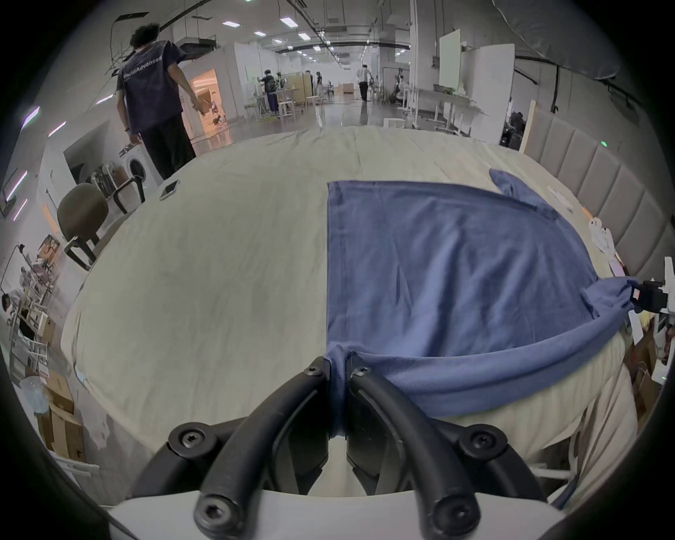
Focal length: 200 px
The spot at pixel (463,180) — depth?
Options: 8.5 inches | 60.2 inches | 31.4 inches | 16.3 inches
16.3 inches
How much greater is the camera distance to the spot at pixel (341,175) than to the spot at pixel (305,247)?
Options: 5.4 inches | 1.9 inches | 3.2 inches
5.4 inches
checking depth order, the spot at pixel (389,179) or the spot at pixel (347,164) nearer the camera?
Options: the spot at pixel (389,179) | the spot at pixel (347,164)
the spot at pixel (389,179)
In the actual world, the spot at pixel (330,348) is how far from the spot at pixel (204,349)?
Options: 1.5 inches | 0.7 inches | 3.0 inches | 6.1 inches
6.1 inches
